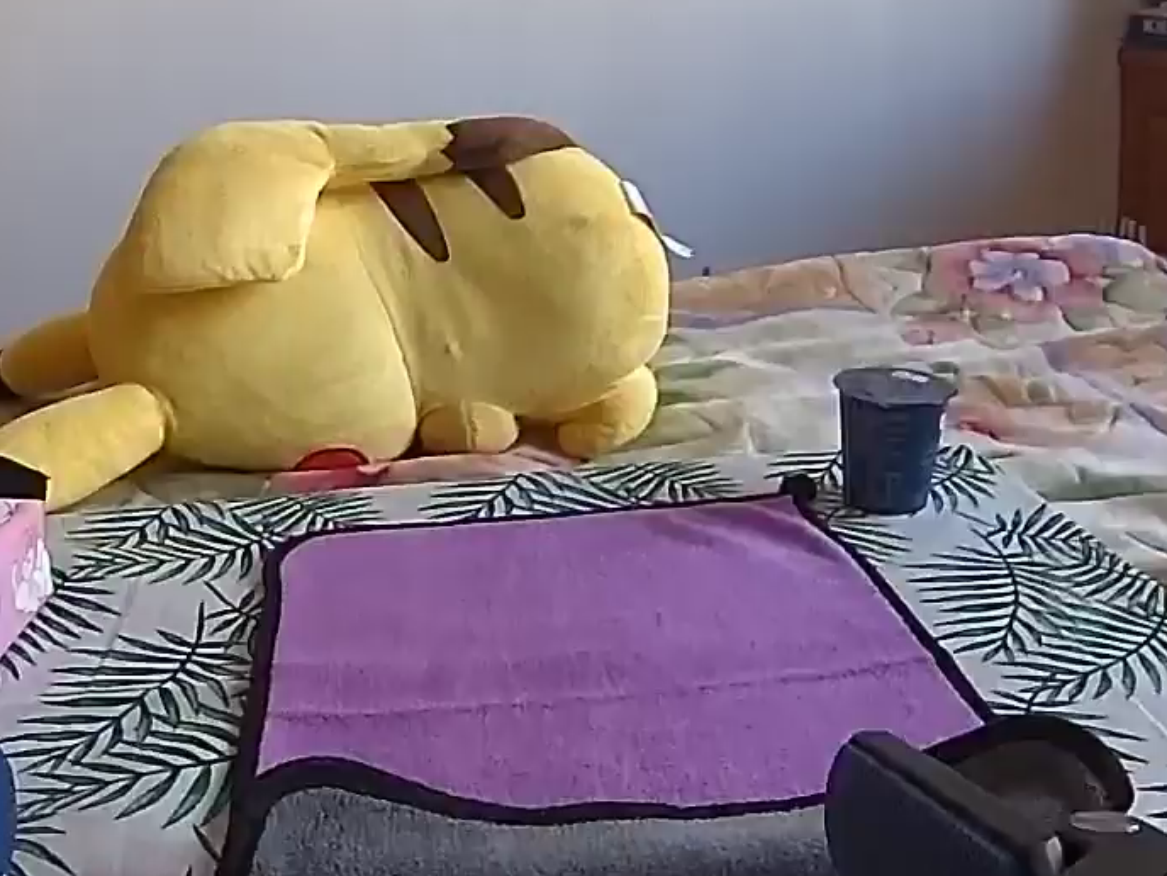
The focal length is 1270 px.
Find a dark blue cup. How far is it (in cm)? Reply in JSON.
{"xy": [889, 438], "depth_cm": 64.1}
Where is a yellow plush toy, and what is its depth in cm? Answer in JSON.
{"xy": [385, 311], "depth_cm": 80.4}
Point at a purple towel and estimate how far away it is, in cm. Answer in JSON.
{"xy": [589, 651], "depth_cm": 52.6}
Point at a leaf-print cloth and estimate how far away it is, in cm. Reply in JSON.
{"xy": [148, 617], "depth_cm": 58.0}
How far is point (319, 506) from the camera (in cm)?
69.9
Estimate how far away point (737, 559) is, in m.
0.602
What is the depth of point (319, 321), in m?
0.782
